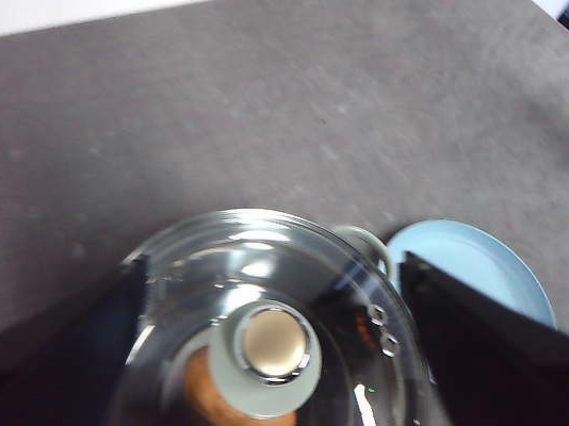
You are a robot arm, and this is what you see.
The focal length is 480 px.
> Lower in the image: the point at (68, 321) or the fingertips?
The point at (68, 321).
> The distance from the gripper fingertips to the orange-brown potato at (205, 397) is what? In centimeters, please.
25.9 cm.
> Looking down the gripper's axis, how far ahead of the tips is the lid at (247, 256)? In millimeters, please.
239 mm.
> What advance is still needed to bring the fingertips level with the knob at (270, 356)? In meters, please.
0.111 m.
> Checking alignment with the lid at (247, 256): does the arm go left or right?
Left.
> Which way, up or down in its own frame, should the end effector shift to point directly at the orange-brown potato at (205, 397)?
Down.
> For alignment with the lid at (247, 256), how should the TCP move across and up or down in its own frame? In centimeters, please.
2.3 cm to the left / 13.7 cm down.
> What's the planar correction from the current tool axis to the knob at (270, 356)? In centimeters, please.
0.3 cm to the left / 12.8 cm down.
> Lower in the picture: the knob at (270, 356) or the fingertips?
The knob at (270, 356).
